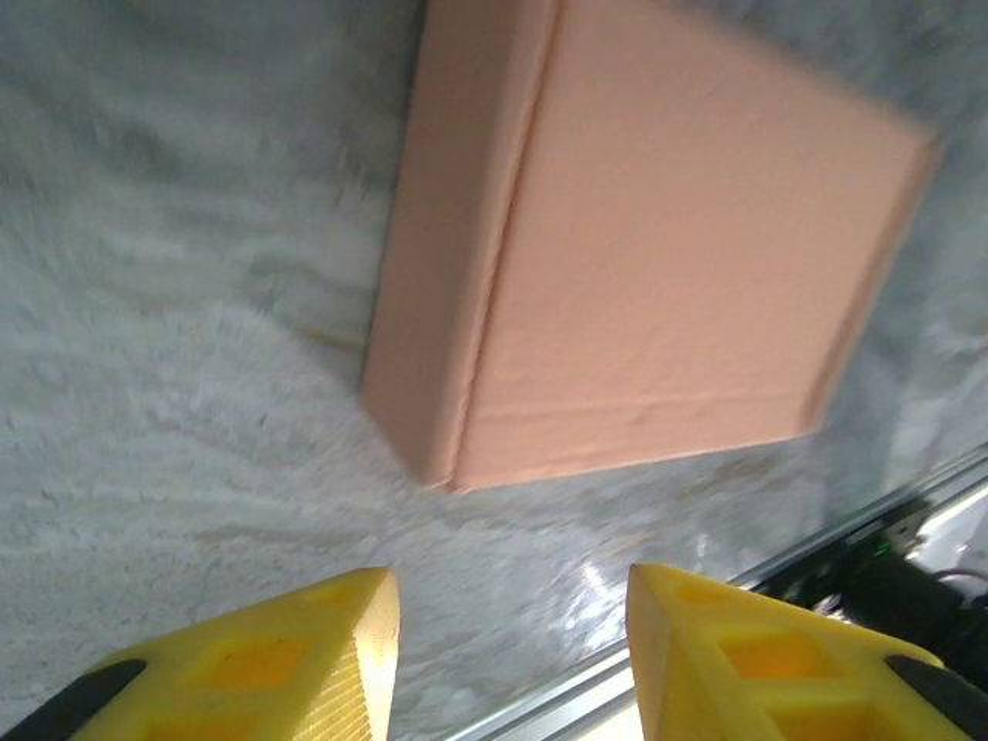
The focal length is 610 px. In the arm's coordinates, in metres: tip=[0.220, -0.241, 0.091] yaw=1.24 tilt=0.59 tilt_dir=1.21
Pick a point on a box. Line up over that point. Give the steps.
Box: pixel (650, 219)
Spot straight below the gripper: (334, 393)
Offset right in the picture ≈ 0.059 m
Offset up in the picture ≈ 0.044 m
Picture right, in the arm's axes = (cos(yaw), sin(yaw)) = (cos(1.24), sin(1.24)) = (0.325, 0.946)
Picture up, in the arm's axes = (-sin(yaw), cos(yaw)) = (-0.946, 0.325)
Move = offset right × picture right + offset up × picture up = 0.059 × (0.325, 0.946) + 0.044 × (-0.946, 0.325) = (-0.022, 0.070) m
Target = tip + move = (0.220, -0.241) + (-0.022, 0.070) = (0.198, -0.171) m
Distance to move = √((-0.022)² + 0.070²) = 0.073 m
Lined up before moving (within 0.02 m)? 0.073 ≥ 0.02, so no
